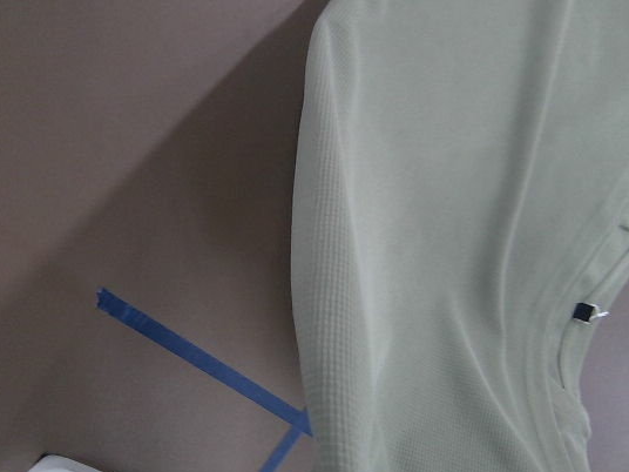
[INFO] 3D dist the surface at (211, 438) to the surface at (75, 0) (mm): 249
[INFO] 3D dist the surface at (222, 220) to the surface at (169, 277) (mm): 43
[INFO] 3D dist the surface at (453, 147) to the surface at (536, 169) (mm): 82
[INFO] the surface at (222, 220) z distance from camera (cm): 30.8
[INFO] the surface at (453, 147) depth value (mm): 371
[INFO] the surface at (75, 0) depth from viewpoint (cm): 25.9
